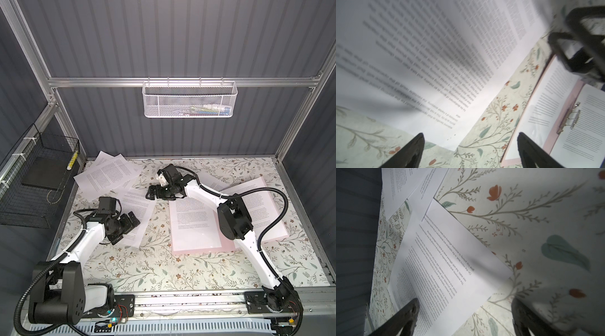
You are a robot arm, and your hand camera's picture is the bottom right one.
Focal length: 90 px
Input: lateral/vertical alignment correction for the table cover at pixel (525,204)
In millimeters, please. A rough figure will do.
Output: Right: 57 millimeters, up: 84 millimeters
Input: What is the depth gap between the gripper fingertips and the table cover at pixel (525,204), along the approach direction only, in millimeters? A rough figure will do.
Output: 36 millimeters
